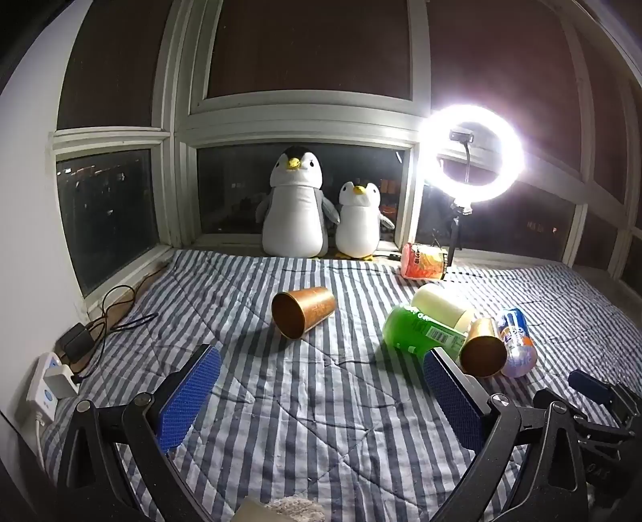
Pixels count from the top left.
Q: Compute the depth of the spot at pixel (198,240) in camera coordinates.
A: 74.8 centimetres
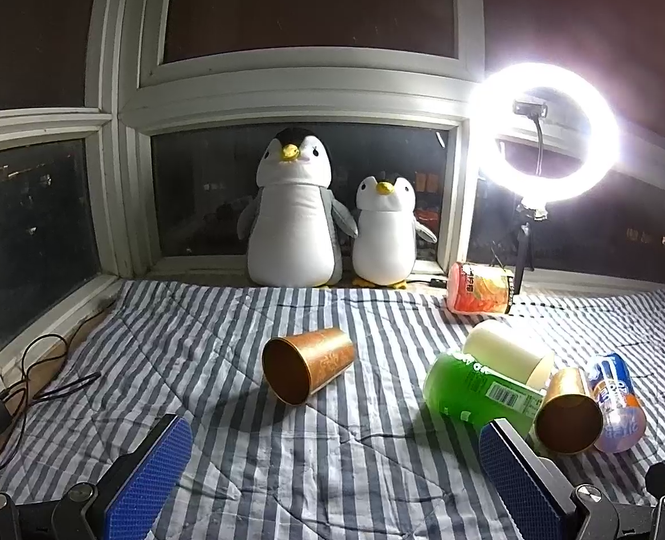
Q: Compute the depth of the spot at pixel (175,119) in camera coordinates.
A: 62.1 centimetres
